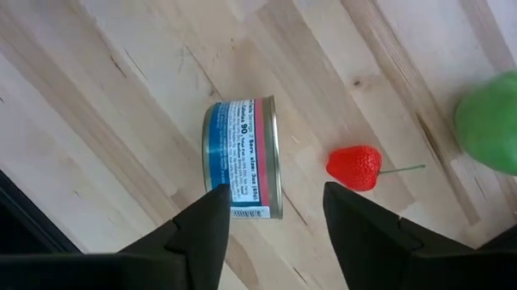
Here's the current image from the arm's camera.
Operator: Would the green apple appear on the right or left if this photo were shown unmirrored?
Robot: right
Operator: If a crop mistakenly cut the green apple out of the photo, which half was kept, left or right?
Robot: left
